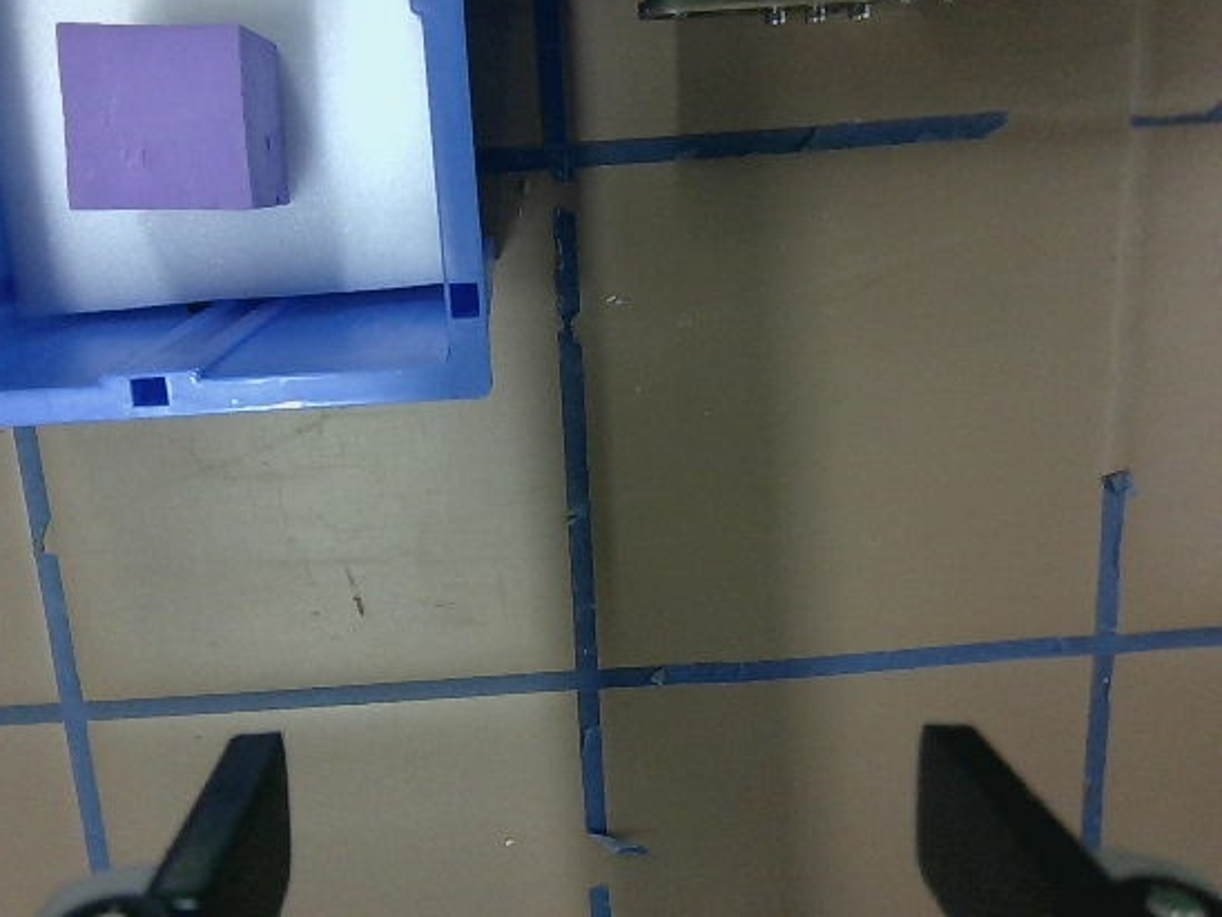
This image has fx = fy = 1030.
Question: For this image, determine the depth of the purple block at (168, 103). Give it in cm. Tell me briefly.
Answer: Close to 33.2 cm.

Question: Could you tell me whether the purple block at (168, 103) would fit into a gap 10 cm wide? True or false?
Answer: True

